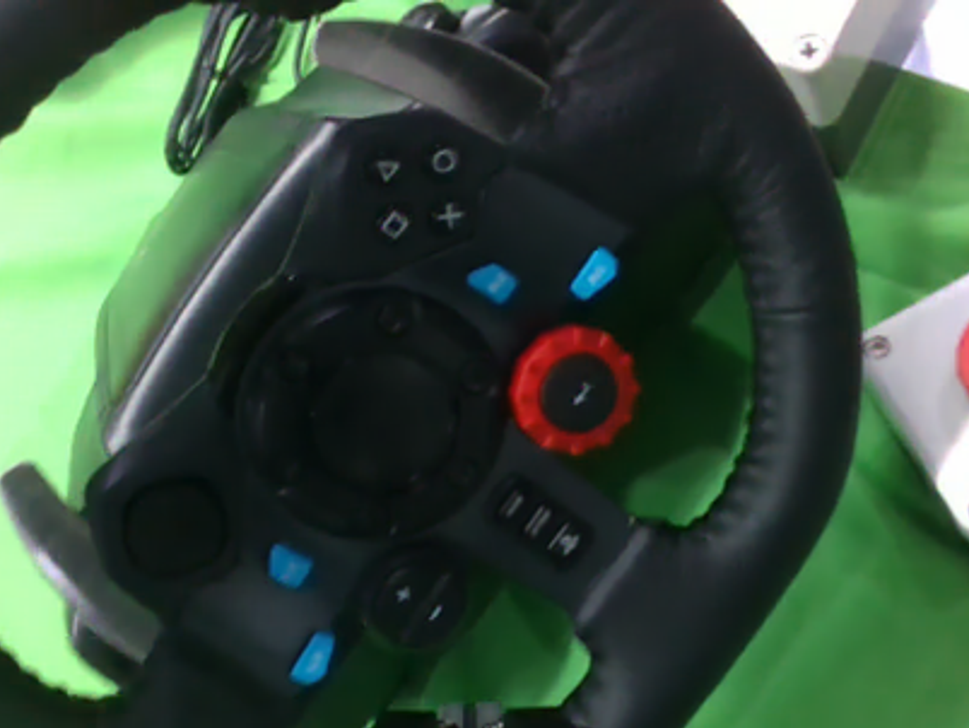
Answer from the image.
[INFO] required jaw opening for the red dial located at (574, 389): 3 cm
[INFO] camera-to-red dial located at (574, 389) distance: 30 cm
